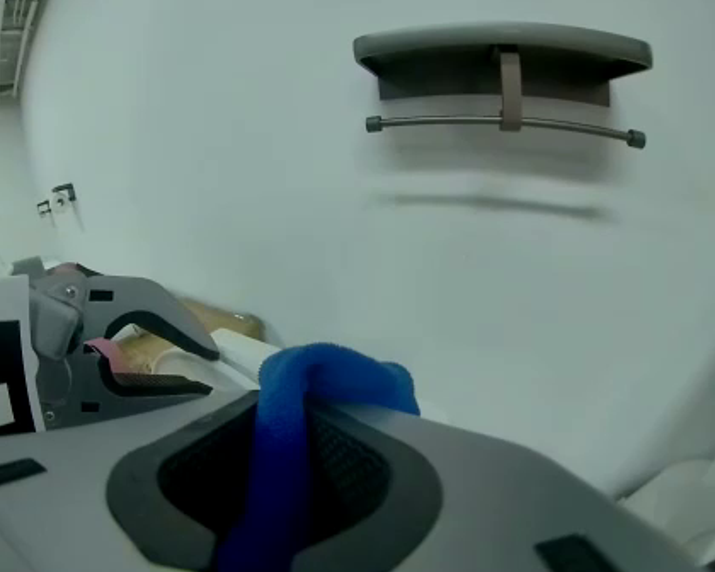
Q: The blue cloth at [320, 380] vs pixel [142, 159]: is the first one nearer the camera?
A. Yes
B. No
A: A. Yes
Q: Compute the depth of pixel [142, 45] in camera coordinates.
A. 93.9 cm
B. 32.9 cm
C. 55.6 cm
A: B. 32.9 cm
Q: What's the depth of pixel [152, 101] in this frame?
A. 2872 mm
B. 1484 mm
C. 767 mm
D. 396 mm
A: D. 396 mm
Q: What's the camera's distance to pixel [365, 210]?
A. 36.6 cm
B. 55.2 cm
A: A. 36.6 cm
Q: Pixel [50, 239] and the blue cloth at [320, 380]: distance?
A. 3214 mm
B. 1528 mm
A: A. 3214 mm
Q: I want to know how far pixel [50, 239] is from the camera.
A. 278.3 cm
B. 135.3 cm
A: B. 135.3 cm
